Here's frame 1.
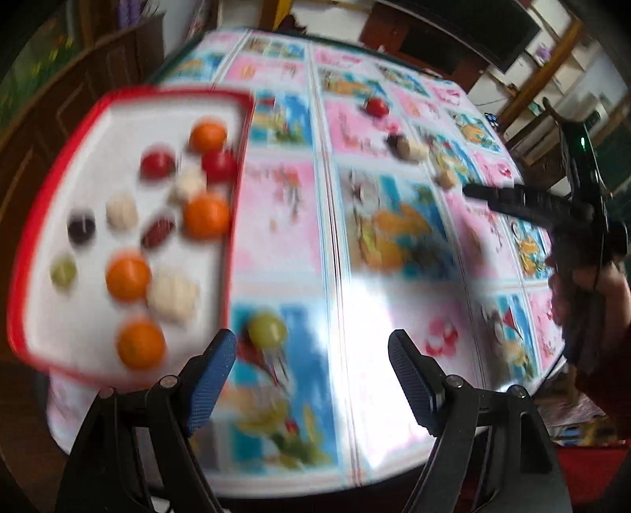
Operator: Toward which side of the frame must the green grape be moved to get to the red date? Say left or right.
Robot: Left
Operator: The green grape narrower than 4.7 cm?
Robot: Yep
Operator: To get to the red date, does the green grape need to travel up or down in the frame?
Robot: Up
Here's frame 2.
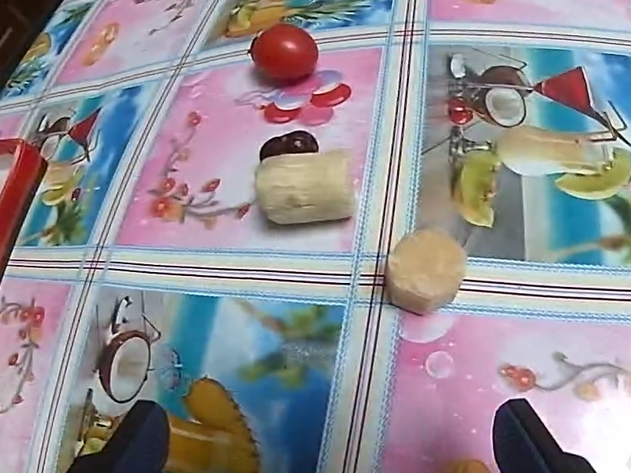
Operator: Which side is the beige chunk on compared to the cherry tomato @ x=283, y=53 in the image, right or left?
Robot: Right
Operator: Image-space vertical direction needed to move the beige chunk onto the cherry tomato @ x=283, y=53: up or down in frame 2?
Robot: Up
